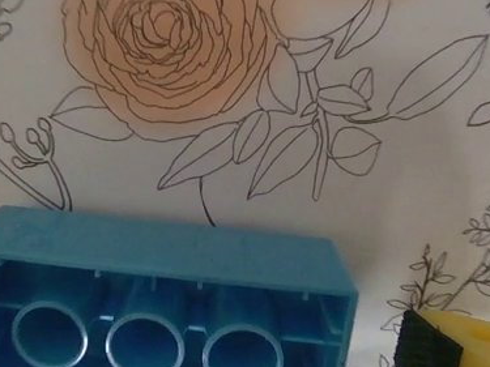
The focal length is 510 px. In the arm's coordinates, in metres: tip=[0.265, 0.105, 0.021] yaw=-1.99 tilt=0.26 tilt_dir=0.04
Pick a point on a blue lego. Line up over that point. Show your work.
Blue lego: pixel (161, 332)
Going straight down, the gripper lands at: (181, 337)
Error right in the picture ≈ -0.004 m
Error up in the picture ≈ 0.002 m
Picture right, in the arm's axes = (cos(yaw), sin(yaw)) = (cos(-1.99), sin(-1.99)) = (-0.407, -0.913)
Picture up, in the arm's axes = (-sin(yaw), cos(yaw)) = (0.913, -0.407)
Move = error right × picture right + error up × picture up = -0.004 × (-0.407, -0.913) + 0.002 × (0.913, -0.407) = (0.003, 0.003) m
Goal = tip + move = (0.265, 0.105) + (0.003, 0.003) = (0.268, 0.108) m
Length of the move = √(0.003² + 0.003²) = 0.004 m
Lined up to begin with (within 0.02 m)? 0.004 < 0.02, so yes
